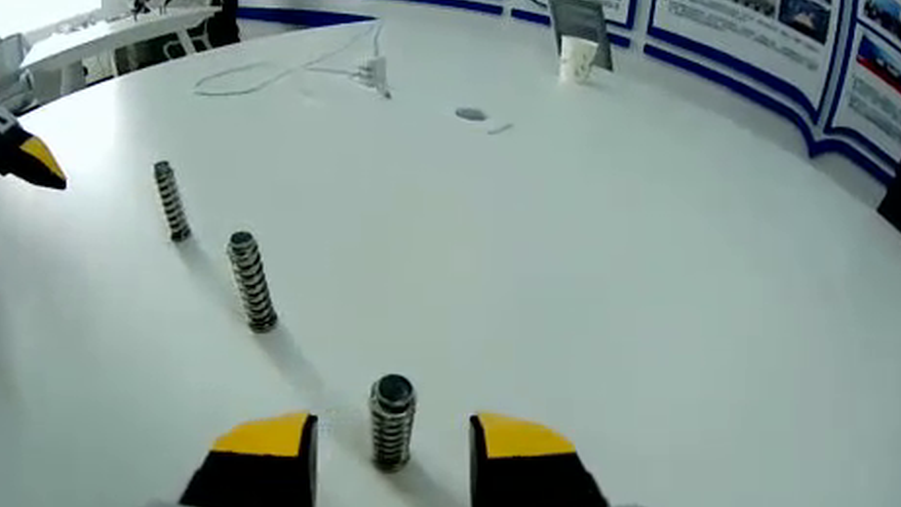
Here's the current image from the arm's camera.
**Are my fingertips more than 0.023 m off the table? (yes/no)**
yes

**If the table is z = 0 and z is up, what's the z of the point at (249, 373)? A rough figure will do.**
approximately 0.00 m

